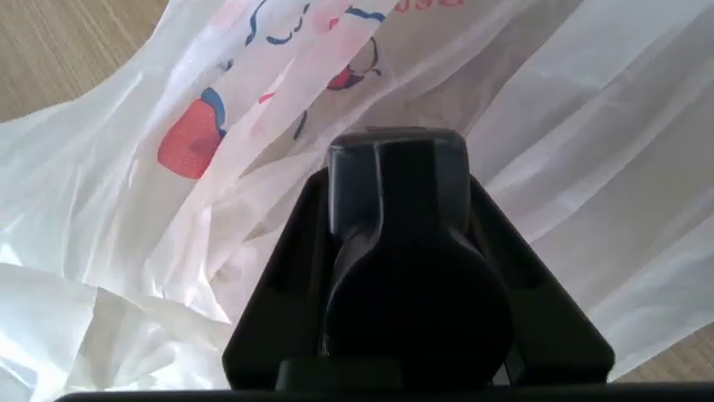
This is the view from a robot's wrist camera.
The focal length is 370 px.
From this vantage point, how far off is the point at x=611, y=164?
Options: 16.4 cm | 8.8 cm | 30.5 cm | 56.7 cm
16.4 cm
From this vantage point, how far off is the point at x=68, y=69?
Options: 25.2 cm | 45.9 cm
25.2 cm
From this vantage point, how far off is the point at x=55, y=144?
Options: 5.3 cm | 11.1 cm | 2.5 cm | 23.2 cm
23.2 cm
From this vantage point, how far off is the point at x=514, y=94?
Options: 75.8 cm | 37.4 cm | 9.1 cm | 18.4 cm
18.4 cm
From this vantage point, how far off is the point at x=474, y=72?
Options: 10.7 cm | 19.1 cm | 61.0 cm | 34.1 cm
19.1 cm
